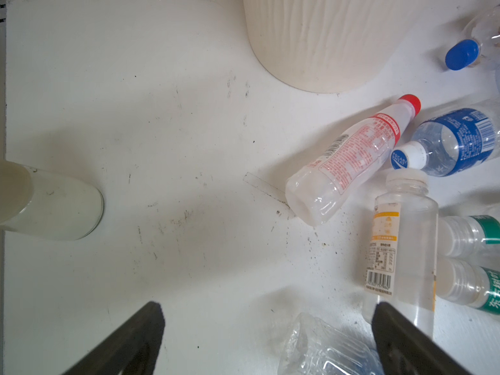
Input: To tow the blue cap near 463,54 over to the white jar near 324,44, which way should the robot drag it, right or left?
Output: left
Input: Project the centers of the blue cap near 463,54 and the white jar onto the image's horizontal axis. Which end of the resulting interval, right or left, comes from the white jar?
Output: left
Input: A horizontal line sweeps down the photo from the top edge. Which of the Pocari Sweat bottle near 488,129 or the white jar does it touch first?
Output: the white jar
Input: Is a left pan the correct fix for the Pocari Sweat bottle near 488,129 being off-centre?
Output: no
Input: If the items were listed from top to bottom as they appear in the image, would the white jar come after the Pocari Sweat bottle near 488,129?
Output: no
